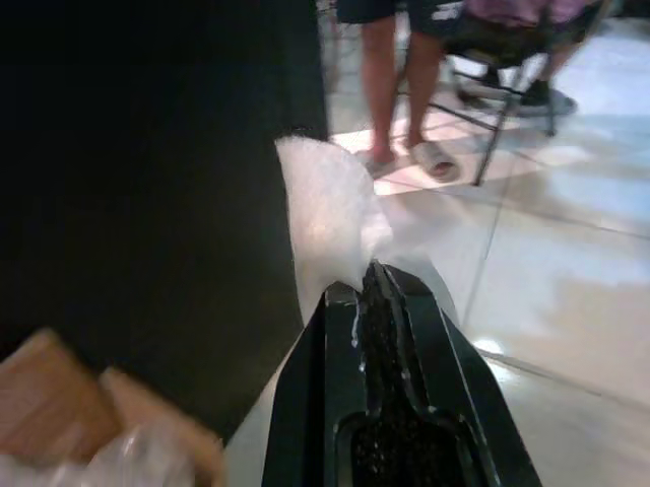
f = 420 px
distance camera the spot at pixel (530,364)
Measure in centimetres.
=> 87.5 cm.
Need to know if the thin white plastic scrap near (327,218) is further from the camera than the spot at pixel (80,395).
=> No.
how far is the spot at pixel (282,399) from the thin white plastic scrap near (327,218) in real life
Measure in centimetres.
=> 4.4 cm.
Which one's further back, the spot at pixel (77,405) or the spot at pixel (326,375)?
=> The spot at pixel (77,405).
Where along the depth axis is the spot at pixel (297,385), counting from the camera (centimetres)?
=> 6.7 cm.
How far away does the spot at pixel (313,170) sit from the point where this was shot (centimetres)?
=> 10.1 cm.
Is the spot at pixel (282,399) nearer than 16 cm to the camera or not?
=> Yes.
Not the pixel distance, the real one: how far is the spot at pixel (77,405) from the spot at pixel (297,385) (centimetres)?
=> 51.5 cm.
